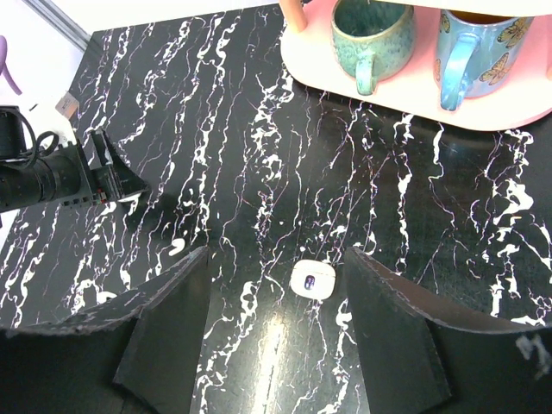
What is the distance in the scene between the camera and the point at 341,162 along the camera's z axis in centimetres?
47.0

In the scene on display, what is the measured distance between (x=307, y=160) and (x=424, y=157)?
157 mm

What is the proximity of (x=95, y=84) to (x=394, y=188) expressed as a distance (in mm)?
657

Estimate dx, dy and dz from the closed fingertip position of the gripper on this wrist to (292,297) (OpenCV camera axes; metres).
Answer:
(0.019, 0.092, 0.283)

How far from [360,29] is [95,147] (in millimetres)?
395

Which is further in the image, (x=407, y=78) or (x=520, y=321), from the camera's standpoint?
(x=407, y=78)

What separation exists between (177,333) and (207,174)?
0.457 m

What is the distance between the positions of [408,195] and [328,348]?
0.212 meters

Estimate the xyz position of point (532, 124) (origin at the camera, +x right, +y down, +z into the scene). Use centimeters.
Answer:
(30.6, -10.4, 40.3)

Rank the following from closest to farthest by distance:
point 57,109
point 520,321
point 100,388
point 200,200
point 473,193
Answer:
point 100,388 → point 520,321 → point 473,193 → point 57,109 → point 200,200

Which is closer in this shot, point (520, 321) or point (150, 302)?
point (150, 302)

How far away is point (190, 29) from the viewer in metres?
0.670

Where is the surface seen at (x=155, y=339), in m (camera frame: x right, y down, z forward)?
(-0.031, 0.032, 0.084)

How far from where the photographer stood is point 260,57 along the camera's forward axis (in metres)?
0.584

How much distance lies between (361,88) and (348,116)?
3.56 inches

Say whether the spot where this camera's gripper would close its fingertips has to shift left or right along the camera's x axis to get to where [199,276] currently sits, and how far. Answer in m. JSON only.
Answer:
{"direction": "left", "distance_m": 0.028}

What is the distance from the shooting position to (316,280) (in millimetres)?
406

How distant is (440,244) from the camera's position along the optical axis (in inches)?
15.54

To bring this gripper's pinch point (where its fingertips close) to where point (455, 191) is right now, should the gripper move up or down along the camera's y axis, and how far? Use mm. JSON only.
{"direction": "up", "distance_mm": 43}

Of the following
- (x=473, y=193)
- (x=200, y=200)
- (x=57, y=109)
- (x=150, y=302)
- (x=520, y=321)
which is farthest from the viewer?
(x=200, y=200)

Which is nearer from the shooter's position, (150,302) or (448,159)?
(150,302)

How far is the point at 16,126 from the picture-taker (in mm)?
369

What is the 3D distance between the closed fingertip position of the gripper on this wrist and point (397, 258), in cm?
29.6

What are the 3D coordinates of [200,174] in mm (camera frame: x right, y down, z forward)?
(-127, -58, 545)

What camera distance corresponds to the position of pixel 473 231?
0.387 metres

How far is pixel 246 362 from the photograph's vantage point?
42.5 cm

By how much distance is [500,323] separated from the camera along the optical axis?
6.9 centimetres
